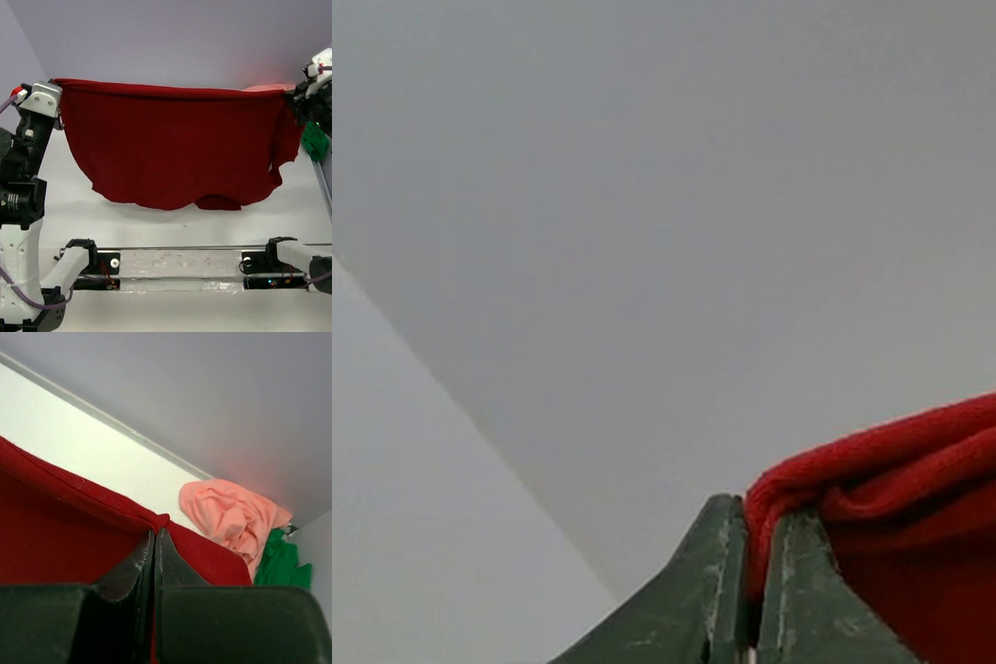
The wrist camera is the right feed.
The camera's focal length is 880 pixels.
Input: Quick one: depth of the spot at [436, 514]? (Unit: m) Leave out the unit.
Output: 0.621
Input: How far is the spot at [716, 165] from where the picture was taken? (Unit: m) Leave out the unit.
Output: 0.621
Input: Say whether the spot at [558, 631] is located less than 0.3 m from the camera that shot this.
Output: no
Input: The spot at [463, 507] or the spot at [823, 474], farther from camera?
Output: spot at [463, 507]
